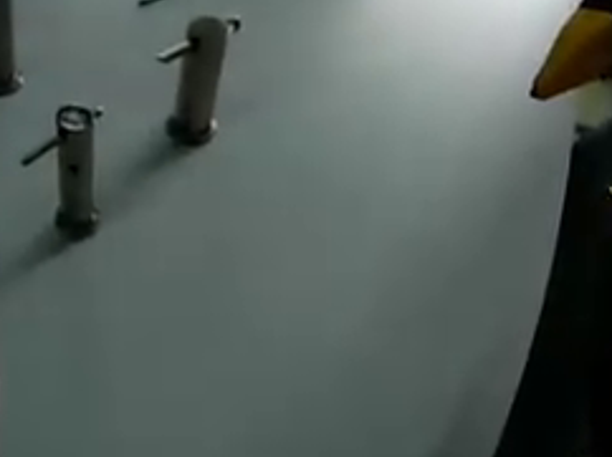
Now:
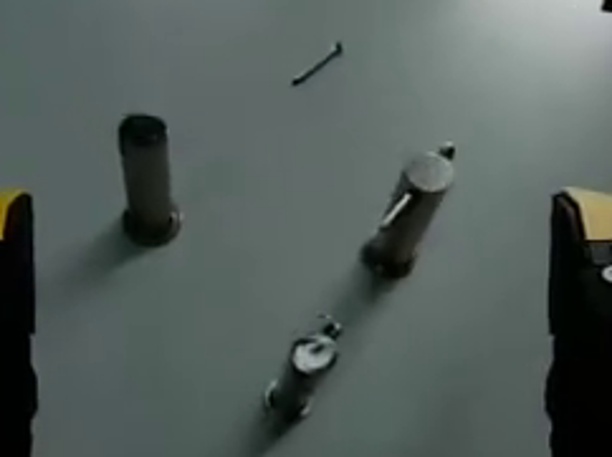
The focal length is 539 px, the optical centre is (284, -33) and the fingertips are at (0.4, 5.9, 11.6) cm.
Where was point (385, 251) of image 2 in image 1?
[182, 118]
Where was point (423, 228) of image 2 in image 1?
[212, 96]
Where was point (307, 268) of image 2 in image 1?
[117, 132]
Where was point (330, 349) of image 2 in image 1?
[89, 117]
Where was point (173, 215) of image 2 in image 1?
[18, 78]
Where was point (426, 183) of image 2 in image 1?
[206, 39]
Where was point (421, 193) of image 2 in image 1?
[200, 46]
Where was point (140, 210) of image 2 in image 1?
out of view
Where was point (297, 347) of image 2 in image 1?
[62, 113]
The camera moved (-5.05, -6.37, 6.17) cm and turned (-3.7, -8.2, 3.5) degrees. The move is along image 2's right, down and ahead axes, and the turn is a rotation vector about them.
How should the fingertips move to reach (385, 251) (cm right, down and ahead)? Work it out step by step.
Same point in image 1: (182, 118)
Lens distortion: too large to triangulate
Estimated depth ≈ 20.4 cm
Right of the camera ≈ 4.3 cm
Down from the camera ≈ 12.1 cm
Offset = (right, down, depth) - fingertips = (4.3, 12.1, 20.4) - (0.4, 5.9, 11.6) = (3.9, 6.2, 8.8) cm
Is that point where the fingertips would close? no
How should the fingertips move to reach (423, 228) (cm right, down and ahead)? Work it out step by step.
Same point in image 1: (212, 96)
Lens distortion: too large to triangulate
Estimated depth ≈ 19.5 cm
Right of the camera ≈ 5.7 cm
Down from the camera ≈ 10.6 cm
Offset = (right, down, depth) - fingertips = (5.7, 10.6, 19.5) - (0.4, 5.9, 11.6) = (5.3, 4.7, 7.9) cm
Is that point where the fingertips would close? no
